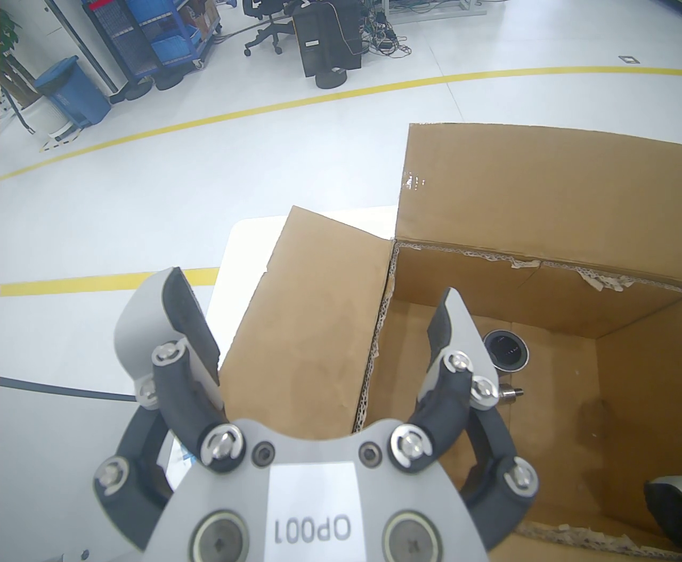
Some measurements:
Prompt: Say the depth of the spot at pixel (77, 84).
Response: ~2.126 m.

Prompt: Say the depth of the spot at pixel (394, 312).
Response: ~0.401 m.

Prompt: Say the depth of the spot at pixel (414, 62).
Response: ~1.945 m.

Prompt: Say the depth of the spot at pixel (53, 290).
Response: ~1.444 m.

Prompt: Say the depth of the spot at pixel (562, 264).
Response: ~0.242 m.

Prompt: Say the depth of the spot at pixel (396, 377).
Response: ~0.363 m.

